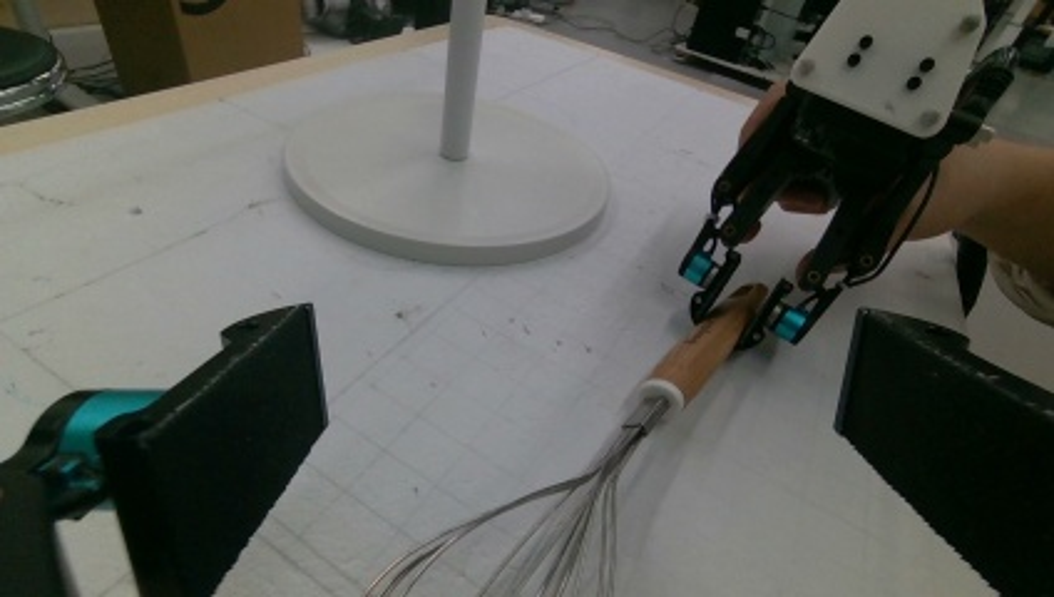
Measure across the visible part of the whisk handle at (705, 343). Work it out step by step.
Physical size ≈ 1.9 cm
Edge pixels: (693, 331), (723, 361)
Apparent size = √((723 − 693)² + (361 − 331)²) = 42 px
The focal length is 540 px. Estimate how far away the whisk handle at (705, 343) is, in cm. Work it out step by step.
Depth = focal length × physical size / apparent size = 540 × 1.9 / 42 = 24.4 cm
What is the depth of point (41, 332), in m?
0.204
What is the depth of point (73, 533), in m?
0.150
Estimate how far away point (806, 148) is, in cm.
24.0
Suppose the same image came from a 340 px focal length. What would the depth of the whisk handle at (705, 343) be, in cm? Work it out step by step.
Depth = focal length × physical size / apparent size = 340 × 1.9 / 42 = 15.4 cm
